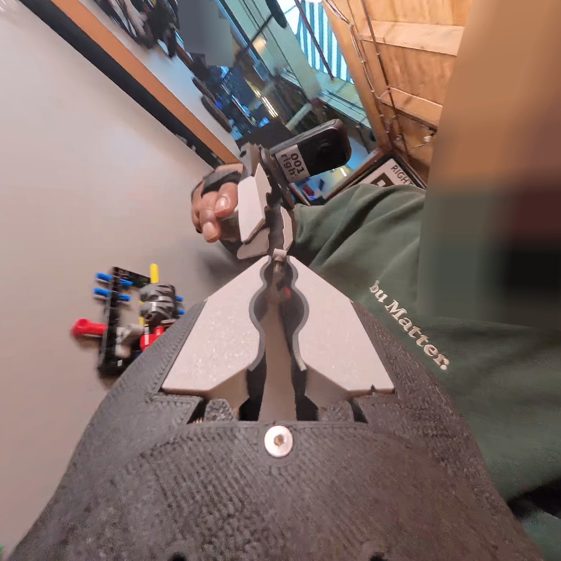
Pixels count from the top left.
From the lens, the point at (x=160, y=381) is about 66 millimeters away.
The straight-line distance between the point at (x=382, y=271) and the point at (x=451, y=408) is 314 millimeters.
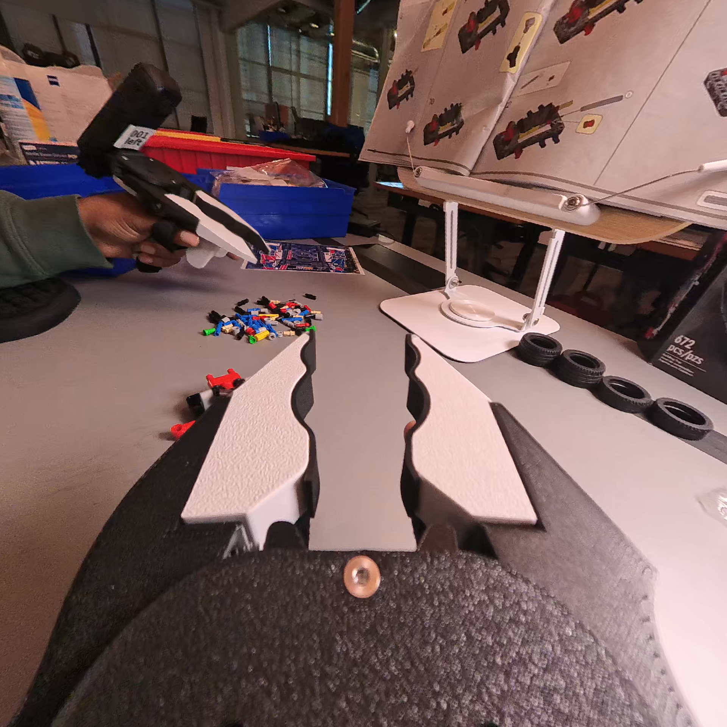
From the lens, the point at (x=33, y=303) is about 305 millimeters away.
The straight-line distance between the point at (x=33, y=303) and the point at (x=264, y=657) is 424 millimeters.
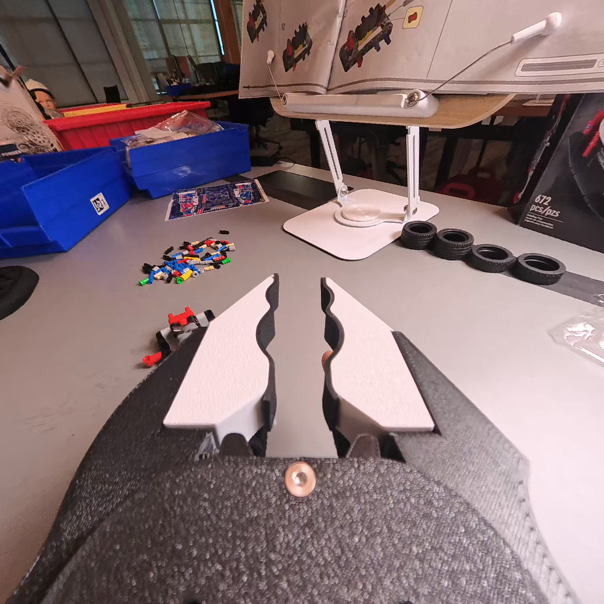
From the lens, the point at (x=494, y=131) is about 1292 millimeters away.
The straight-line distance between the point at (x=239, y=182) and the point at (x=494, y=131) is 1442 millimeters.
